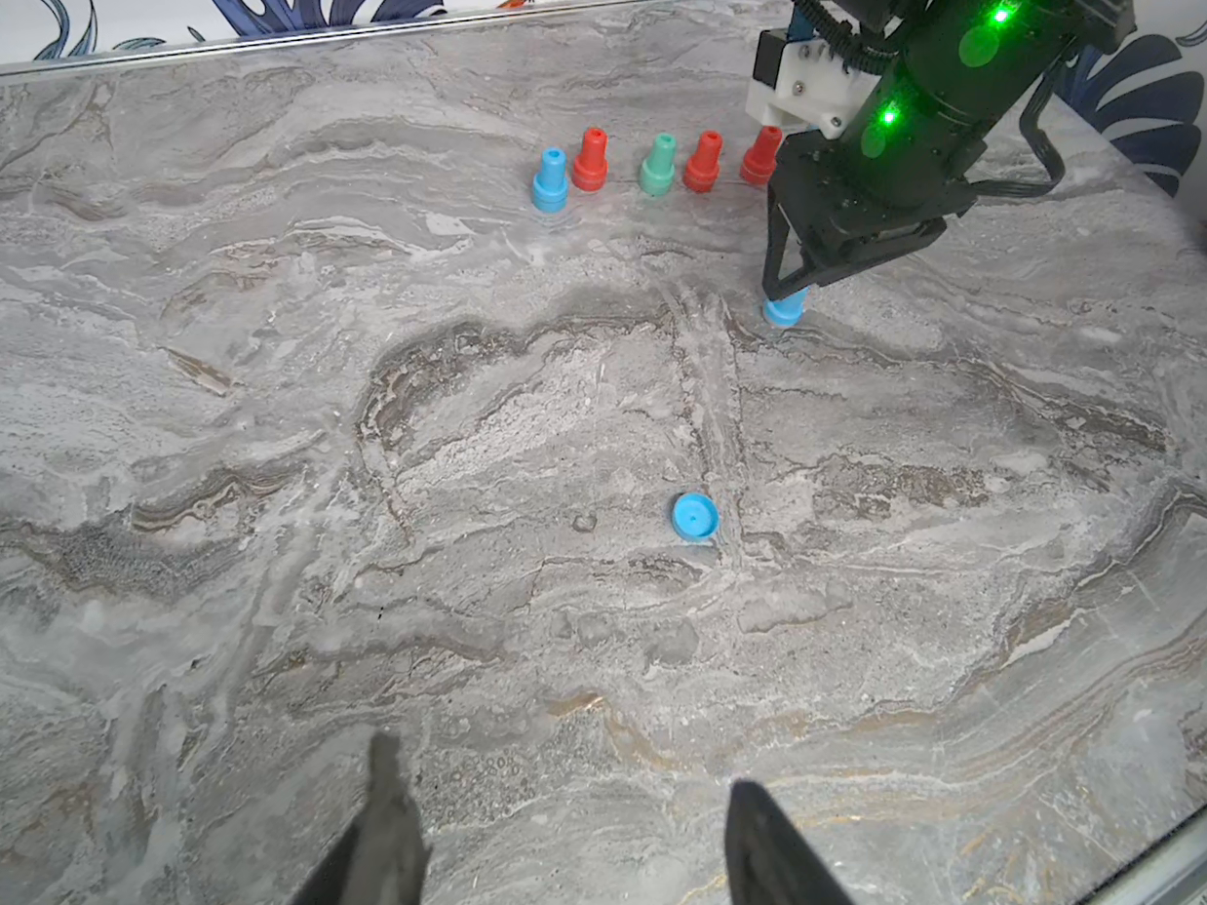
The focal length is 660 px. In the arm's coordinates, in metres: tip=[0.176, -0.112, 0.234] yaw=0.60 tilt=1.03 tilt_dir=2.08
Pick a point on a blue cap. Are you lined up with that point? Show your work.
Blue cap: pixel (694, 514)
Where the gripper would land if it went straight down: (503, 866)
Gap right in the picture ≈ 0.101 m
Gap up in the picture ≈ 0.164 m
Picture right, in the arm's axes = (cos(yaw), sin(yaw)) = (cos(0.60), sin(0.60)) = (0.825, 0.565)
Picture up, in the arm's axes = (-sin(yaw), cos(yaw)) = (-0.565, 0.825)
Move = gap right × picture right + gap up × picture up = 0.101 × (0.825, 0.565) + 0.164 × (-0.565, 0.825) = (-0.009, 0.192) m
Goal = tip + move = (0.176, -0.112) + (-0.009, 0.192) = (0.167, 0.080) m
Distance to move = √((-0.009)² + 0.192²) = 0.192 m
Lined up (within 0.02 m)? 0.192 ≥ 0.02, so no
